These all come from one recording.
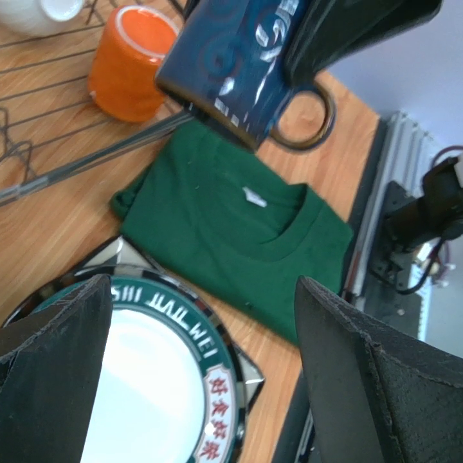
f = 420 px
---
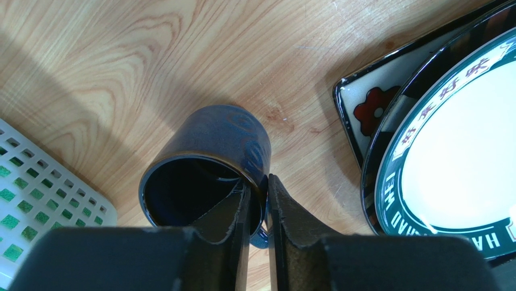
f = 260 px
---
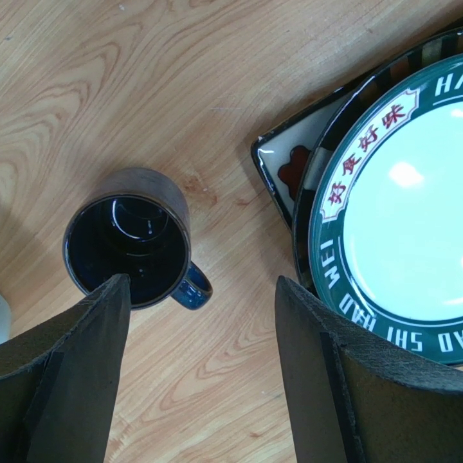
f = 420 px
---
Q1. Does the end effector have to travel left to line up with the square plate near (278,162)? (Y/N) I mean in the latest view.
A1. N

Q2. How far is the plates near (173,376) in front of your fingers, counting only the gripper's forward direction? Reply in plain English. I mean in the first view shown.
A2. Around 2.3 in to go.

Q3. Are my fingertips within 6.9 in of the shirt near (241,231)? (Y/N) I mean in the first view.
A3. N

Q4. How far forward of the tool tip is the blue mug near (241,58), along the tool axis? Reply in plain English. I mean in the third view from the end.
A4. 3.5 in or so.

